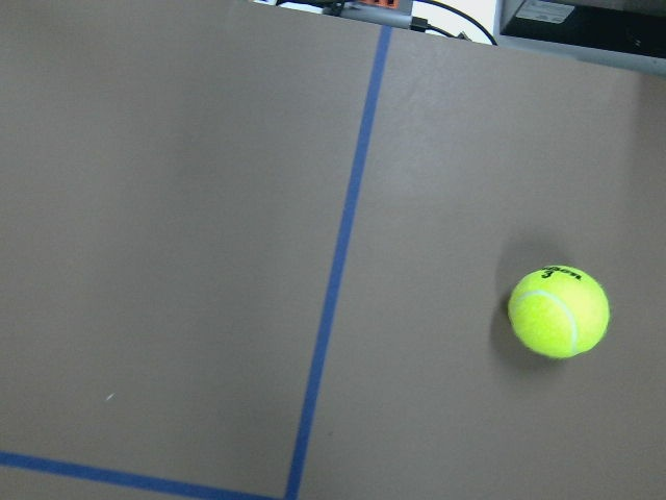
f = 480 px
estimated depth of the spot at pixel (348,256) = 40 centimetres
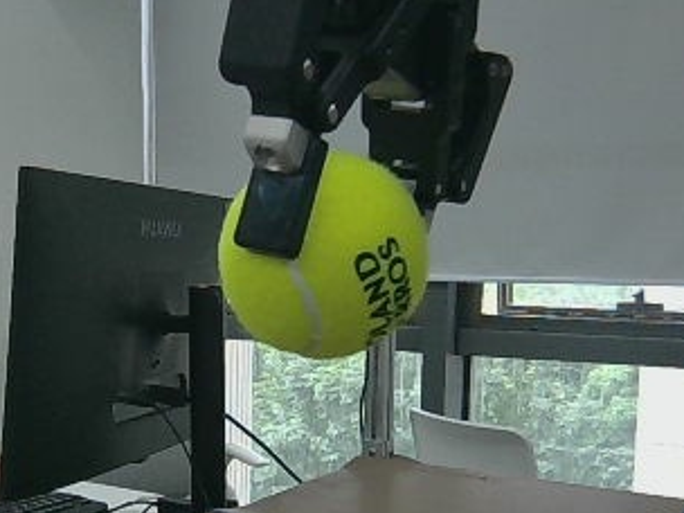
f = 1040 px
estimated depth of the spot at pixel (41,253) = 96 centimetres
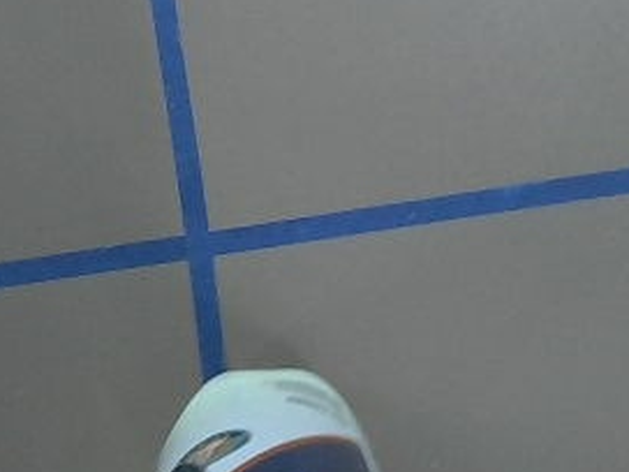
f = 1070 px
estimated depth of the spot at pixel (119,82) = 43 centimetres
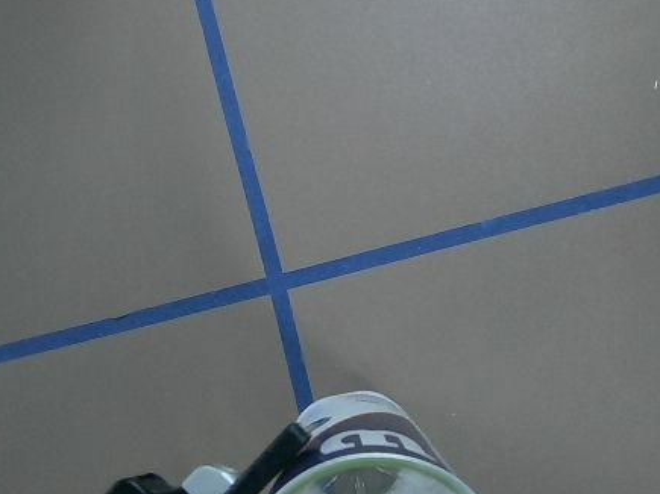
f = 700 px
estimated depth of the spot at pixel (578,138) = 41 centimetres
